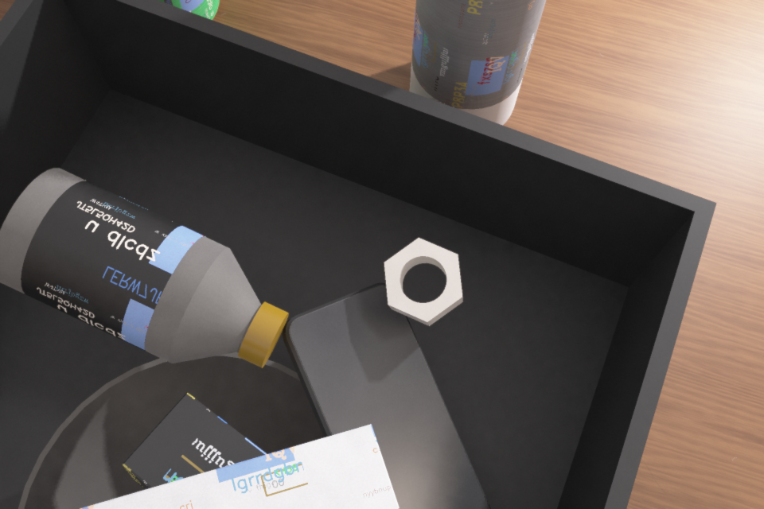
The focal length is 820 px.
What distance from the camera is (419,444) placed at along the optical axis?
0.429 m

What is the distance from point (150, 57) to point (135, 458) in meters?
0.257

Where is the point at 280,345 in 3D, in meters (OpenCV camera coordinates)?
(-0.063, 0.057, 0.515)

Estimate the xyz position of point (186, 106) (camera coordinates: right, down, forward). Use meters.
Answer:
(-0.132, -0.100, 0.558)

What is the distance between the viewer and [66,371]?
50.7 centimetres

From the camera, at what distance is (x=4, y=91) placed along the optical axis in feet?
1.553

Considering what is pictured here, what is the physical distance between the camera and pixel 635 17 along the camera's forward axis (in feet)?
2.017

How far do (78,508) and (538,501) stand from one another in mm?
260

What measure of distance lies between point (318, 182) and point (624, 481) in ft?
0.930

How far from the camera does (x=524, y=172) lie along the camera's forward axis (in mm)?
456

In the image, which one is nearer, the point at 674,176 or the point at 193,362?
the point at 193,362

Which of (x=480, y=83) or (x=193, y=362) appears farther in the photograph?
(x=480, y=83)

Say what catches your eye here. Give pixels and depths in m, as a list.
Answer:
- nut (415, 257): 0.427 m

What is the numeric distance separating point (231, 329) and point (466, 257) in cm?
19.7

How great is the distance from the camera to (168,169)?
0.560 metres

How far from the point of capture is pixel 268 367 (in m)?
0.450

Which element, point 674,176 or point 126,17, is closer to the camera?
point 126,17

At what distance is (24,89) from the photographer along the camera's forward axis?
490 mm
